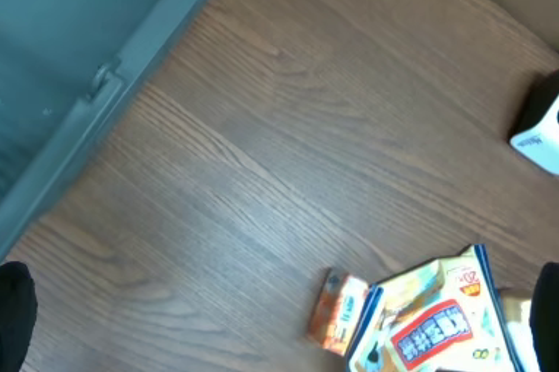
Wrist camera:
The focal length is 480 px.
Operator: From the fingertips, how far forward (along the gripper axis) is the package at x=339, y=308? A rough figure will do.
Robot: 27 cm.
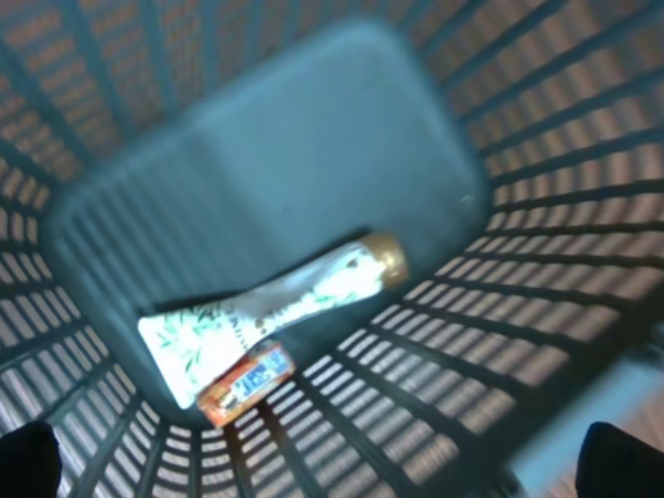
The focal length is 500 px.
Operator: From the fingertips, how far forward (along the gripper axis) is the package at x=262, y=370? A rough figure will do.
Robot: 23 cm.
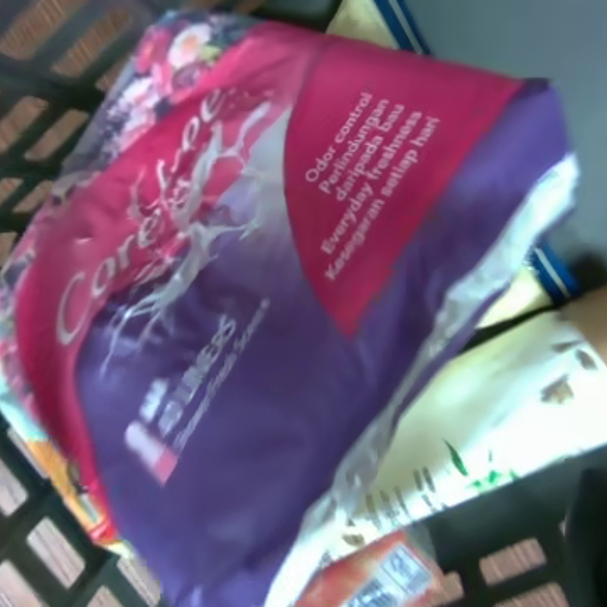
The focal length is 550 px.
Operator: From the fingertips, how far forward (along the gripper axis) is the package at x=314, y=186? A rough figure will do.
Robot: 5 cm.
